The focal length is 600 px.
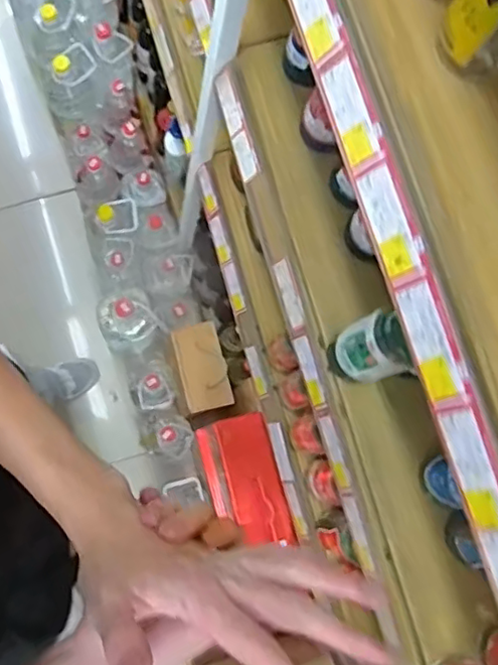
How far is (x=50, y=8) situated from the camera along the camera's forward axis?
1428mm

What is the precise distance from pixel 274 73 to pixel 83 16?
42.72 inches

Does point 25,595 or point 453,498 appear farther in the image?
point 453,498

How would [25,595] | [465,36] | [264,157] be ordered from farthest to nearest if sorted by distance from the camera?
[264,157], [25,595], [465,36]

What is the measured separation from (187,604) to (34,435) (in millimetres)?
157

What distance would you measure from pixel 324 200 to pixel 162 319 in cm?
76.8

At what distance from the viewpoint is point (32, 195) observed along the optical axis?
169.3cm

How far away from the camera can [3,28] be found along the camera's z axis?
1.83 m

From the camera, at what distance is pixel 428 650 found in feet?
2.38

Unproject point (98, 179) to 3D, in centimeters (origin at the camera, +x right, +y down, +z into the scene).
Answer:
(-42.9, -42.4, 160.7)

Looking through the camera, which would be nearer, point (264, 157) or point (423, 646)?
point (423, 646)

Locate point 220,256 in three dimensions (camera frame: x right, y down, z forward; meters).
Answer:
(-0.063, -0.139, 1.102)

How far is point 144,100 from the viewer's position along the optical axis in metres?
1.66

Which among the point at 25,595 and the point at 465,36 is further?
the point at 25,595

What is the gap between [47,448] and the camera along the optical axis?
1.374 feet

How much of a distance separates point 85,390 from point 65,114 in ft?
2.49

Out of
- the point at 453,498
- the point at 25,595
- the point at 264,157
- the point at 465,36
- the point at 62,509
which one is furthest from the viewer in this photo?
the point at 264,157

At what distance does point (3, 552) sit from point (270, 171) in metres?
0.57

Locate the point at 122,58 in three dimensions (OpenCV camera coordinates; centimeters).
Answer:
(-33.7, -70.4, 150.0)

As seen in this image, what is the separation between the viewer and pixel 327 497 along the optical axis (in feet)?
3.18

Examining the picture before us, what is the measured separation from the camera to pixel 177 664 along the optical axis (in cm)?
41.0

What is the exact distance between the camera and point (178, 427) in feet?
4.66

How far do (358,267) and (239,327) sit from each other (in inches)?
14.75
